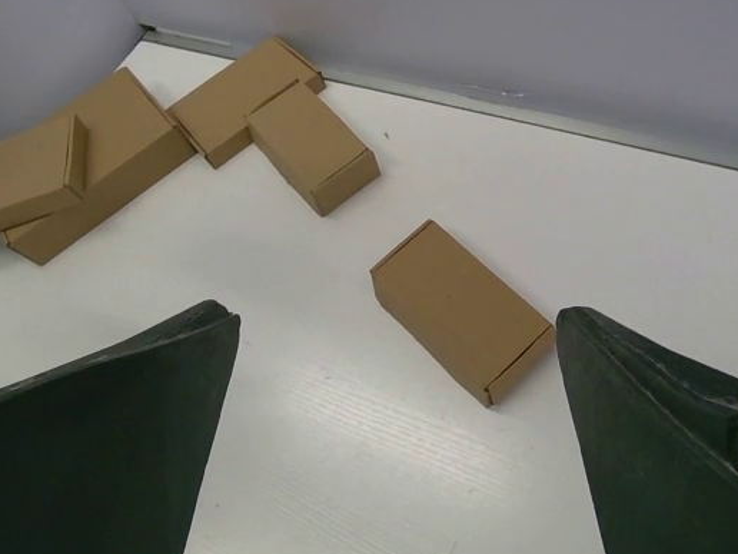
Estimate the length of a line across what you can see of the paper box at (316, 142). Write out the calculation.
Real span: about 10.1 cm
Endpoints: (283, 175), (339, 120)
Span in pixels = sqrt((339 - 283)^2 + (175 - 120)^2) = 78 px
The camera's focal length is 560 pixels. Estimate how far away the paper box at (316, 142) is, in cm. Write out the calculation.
Distance from the camera = focal length * real span / span in pixels = 560 * 10.1 / 78 = 72.5 cm
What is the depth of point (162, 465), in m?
0.103
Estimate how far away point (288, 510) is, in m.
0.545
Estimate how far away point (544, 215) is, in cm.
66.1
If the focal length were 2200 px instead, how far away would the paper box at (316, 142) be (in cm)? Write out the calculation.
Distance from the camera = focal length * real span / span in pixels = 2200 * 10.1 / 78 = 284.9 cm
